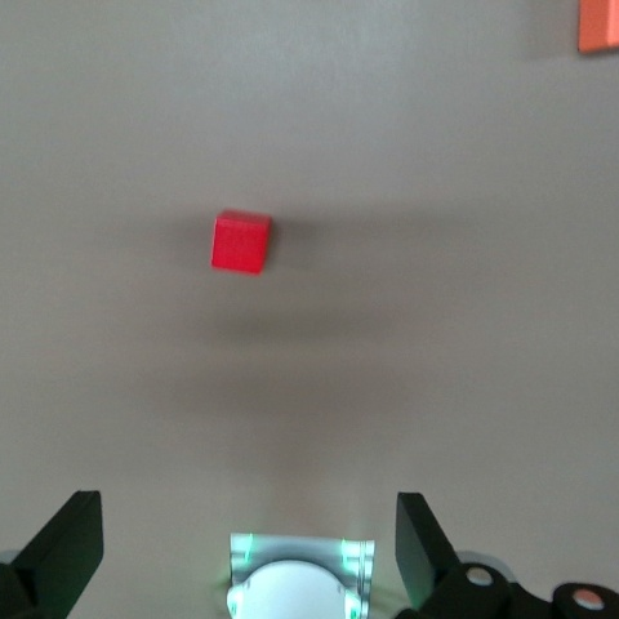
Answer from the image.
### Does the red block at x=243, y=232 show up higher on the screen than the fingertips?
Yes.

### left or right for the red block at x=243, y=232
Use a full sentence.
With the gripper as reference, the red block at x=243, y=232 sits to the left.

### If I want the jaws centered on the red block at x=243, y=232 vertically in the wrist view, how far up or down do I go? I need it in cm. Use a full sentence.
In the end effector's frame, the red block at x=243, y=232's up/down displacement from the approach line is 11.1 centimetres up.

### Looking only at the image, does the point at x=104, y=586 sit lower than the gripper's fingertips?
Yes.

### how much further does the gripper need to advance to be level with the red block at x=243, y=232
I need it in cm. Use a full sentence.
The gripper's remaining advance to be level with the red block at x=243, y=232 is 30.3 centimetres.

